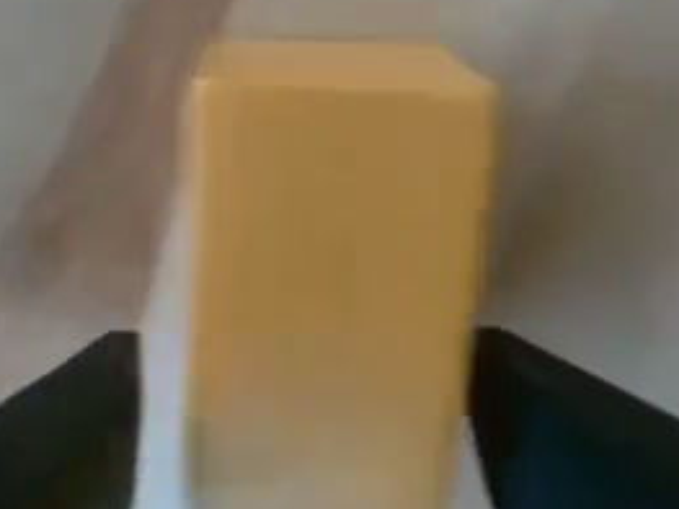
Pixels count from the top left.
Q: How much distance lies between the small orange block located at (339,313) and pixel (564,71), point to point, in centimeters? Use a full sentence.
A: The segment joining the small orange block located at (339,313) and pixel (564,71) has a length of 4.4 centimeters.
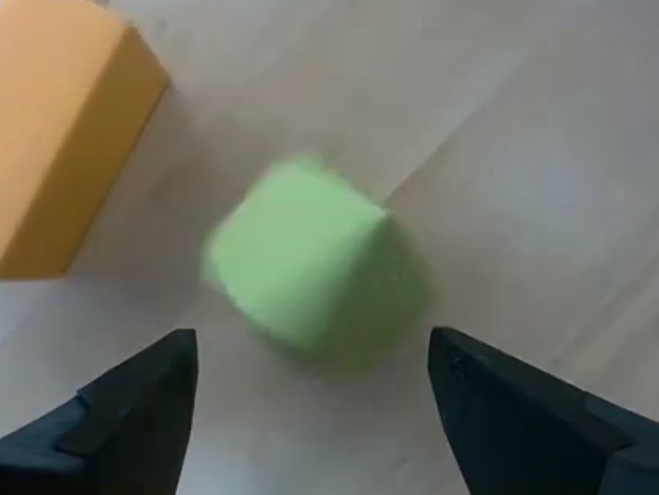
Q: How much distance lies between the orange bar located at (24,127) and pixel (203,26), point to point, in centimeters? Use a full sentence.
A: The segment joining the orange bar located at (24,127) and pixel (203,26) has a length of 5.3 centimeters.
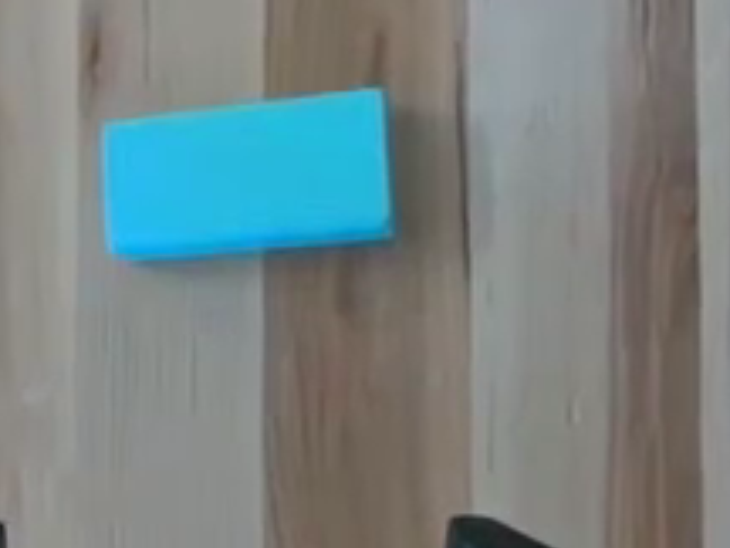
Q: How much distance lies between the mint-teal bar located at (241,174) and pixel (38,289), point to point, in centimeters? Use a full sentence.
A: The segment joining the mint-teal bar located at (241,174) and pixel (38,289) has a length of 5.7 centimeters.
